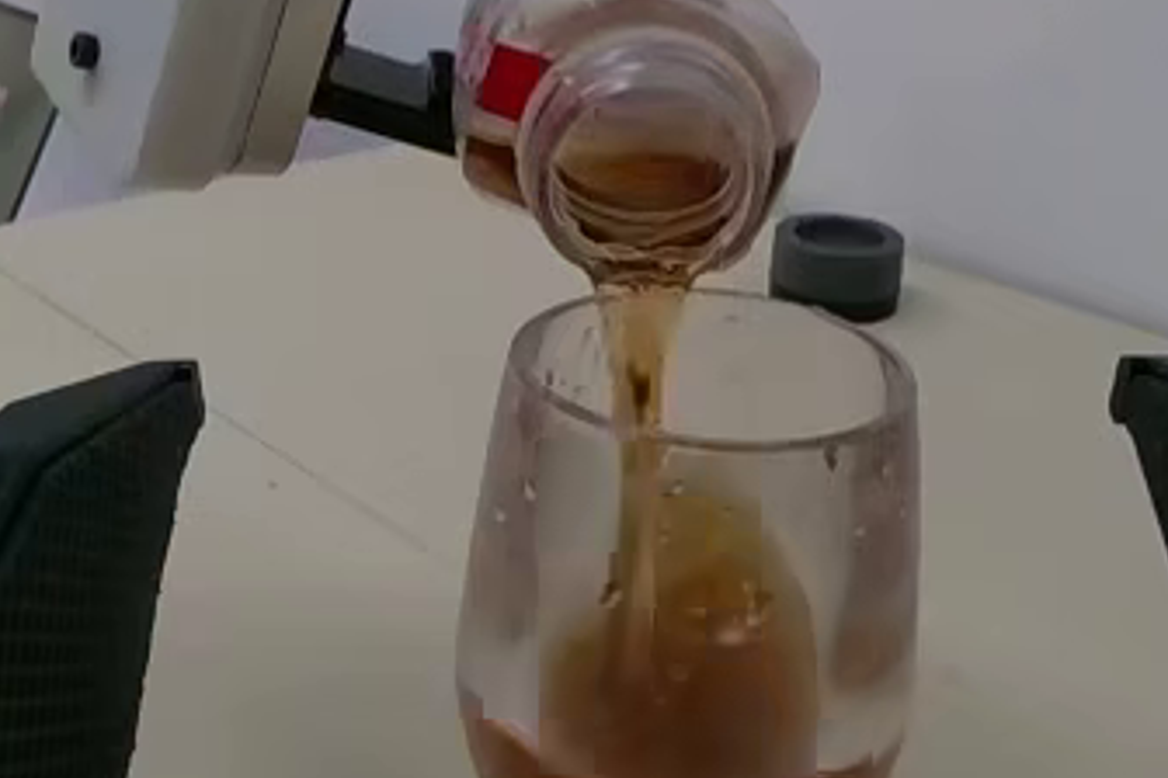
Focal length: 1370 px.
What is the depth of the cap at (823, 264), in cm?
63.3
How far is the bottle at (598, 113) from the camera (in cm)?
22.5
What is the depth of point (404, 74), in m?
0.275
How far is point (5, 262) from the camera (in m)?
0.698
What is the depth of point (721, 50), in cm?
21.4
